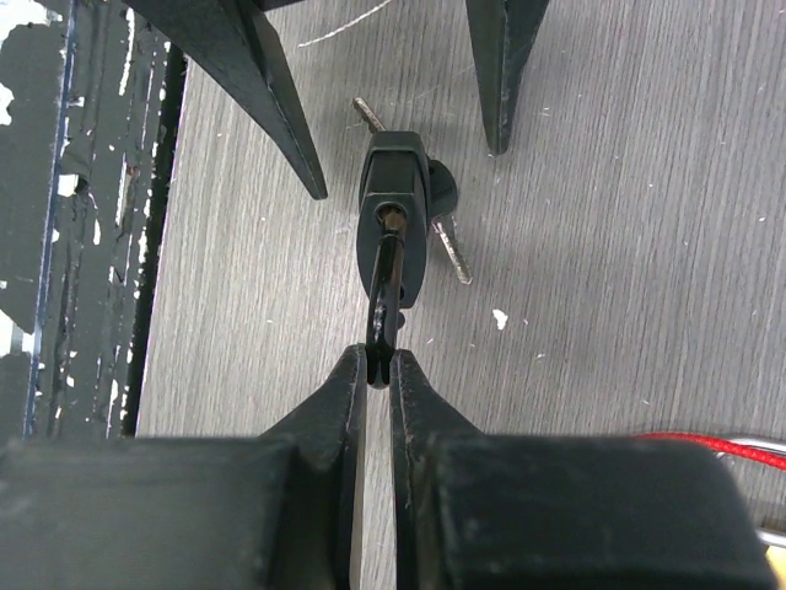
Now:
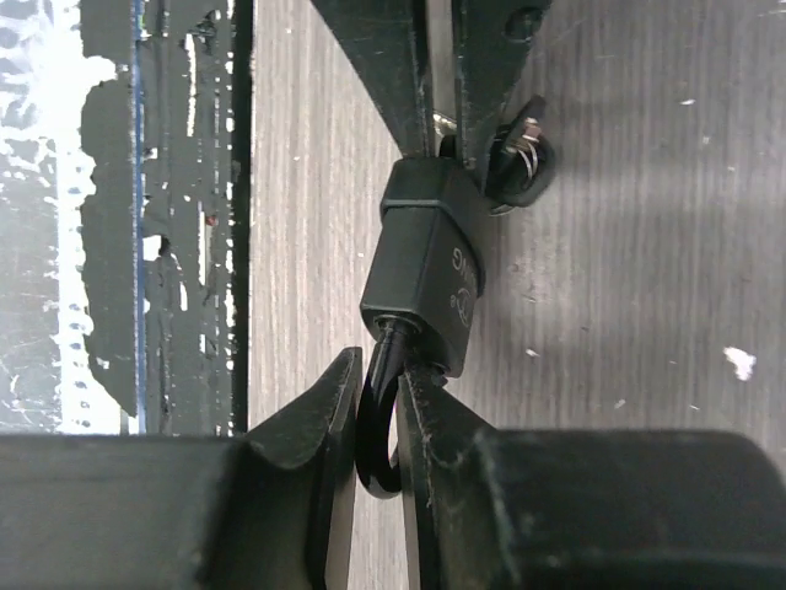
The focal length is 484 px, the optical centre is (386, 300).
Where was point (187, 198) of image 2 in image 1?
[111, 148]
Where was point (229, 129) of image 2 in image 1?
[160, 98]
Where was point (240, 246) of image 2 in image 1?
[158, 197]
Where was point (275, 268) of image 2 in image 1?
[189, 219]
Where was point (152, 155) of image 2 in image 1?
[79, 103]
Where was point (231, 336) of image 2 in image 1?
[141, 270]
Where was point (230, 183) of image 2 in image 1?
[156, 143]
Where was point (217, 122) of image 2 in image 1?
[150, 89]
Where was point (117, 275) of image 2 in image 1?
[27, 204]
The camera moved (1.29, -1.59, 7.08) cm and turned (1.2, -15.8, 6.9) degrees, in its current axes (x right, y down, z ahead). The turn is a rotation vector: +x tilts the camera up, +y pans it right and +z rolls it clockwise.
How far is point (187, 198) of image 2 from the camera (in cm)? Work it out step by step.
Same point in image 1: (111, 148)
Lens distortion: small
With the camera's turn undone = (111, 148) rotated by (-1.2, 15.8, -6.9) degrees = (255, 198)
Shift in x = 255 - 187 = 68 px
Pixels from centre = 255 - 386 = -131 px
Depth = (focal length * move right - pixels from centre * move ahead) / shift = (484 * 1.29 - (-131) * 7.08) / 68 = (624.36 - (-927.48)) / 68 = 1551.84 / 68 = 22.8 cm
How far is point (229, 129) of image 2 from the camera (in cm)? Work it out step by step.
Same point in image 1: (160, 98)
Lens distortion: small
With the camera's turn undone = (160, 98) rotated by (-1.2, 15.8, -6.9) degrees = (289, 145)
Shift in x = 289 - 229 = 60 px
Pixels from centre = 289 - 386 = -97 px
Depth = (focal length * move right - pixels from centre * move ahead) / shift = (484 * 1.29 - (-97) * 7.08) / 60 = (624.36 - (-686.76)) / 60 = 1311.12 / 60 = 21.9 cm
